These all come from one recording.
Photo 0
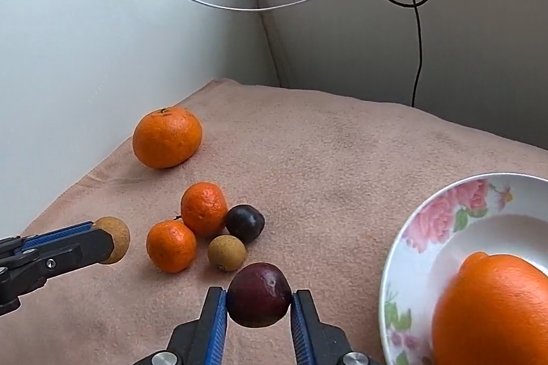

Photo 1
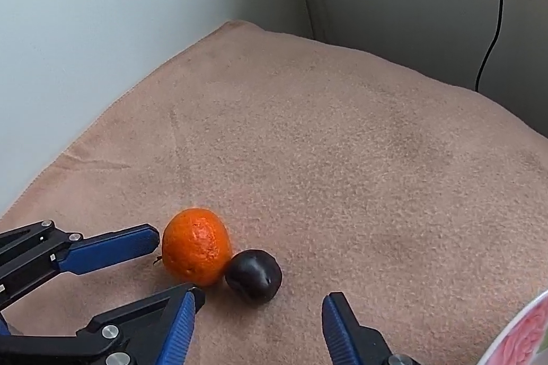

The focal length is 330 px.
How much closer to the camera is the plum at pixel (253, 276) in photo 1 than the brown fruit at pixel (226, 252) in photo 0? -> 2.3 inches
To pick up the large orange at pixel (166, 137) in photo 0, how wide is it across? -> 2.9 inches
